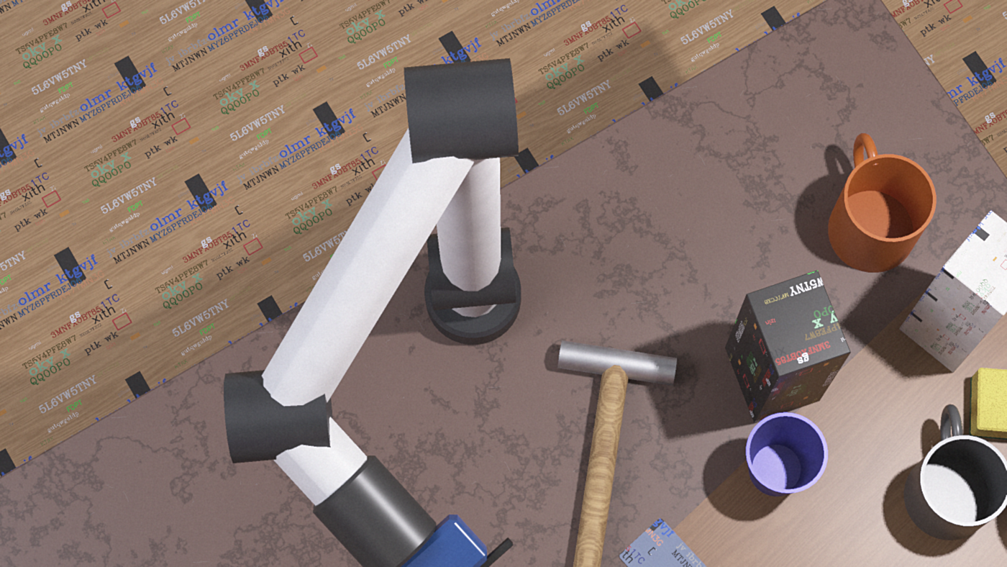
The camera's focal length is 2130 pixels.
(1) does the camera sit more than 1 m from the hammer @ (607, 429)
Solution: Yes
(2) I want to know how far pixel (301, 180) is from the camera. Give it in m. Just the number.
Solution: 2.84
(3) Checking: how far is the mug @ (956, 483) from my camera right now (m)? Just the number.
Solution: 1.99
